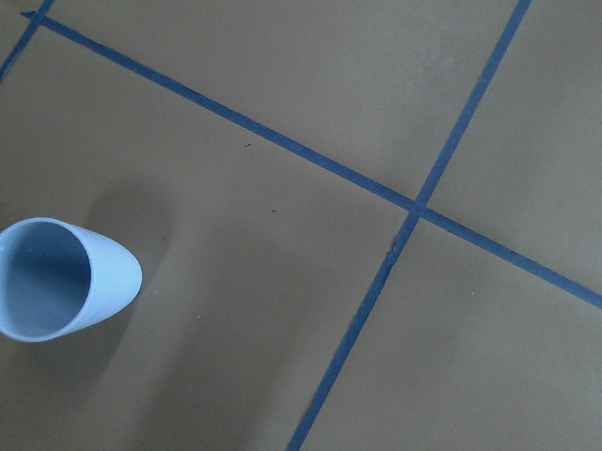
**Question:** Camera-to-point at x=372, y=192 range?
**Answer:** 0.377 metres

**Question:** From this vantage point, how far off is the point at x=550, y=140?
**Answer:** 0.376 metres

**Question:** Quick one: depth of the point at x=293, y=436?
**Answer:** 0.355 metres

